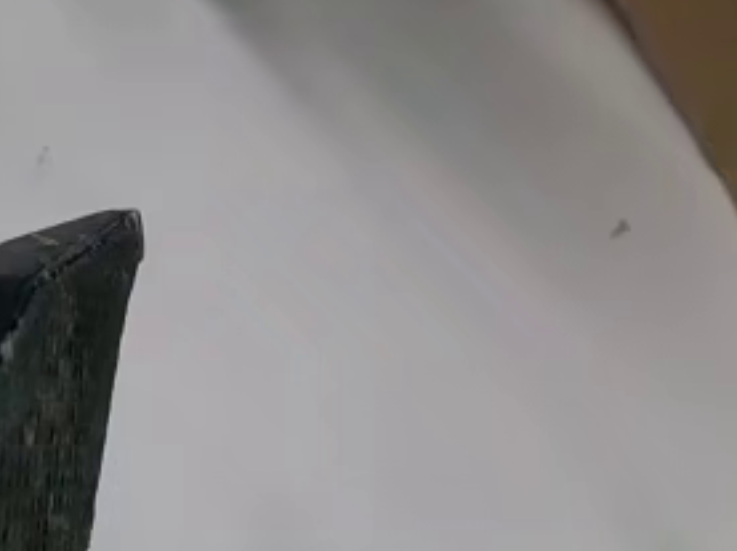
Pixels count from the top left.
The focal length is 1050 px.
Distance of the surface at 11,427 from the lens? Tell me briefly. The surface at 11,427 sits about 7.1 centimeters away.
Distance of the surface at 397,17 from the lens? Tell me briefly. The surface at 397,17 sits about 30.2 centimeters away.
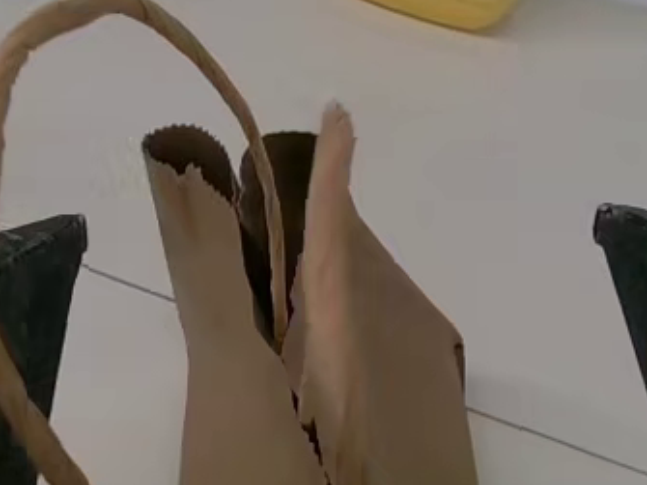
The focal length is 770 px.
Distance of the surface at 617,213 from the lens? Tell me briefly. The surface at 617,213 sits about 10.1 centimeters away.
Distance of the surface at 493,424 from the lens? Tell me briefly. The surface at 493,424 sits about 31.4 centimeters away.
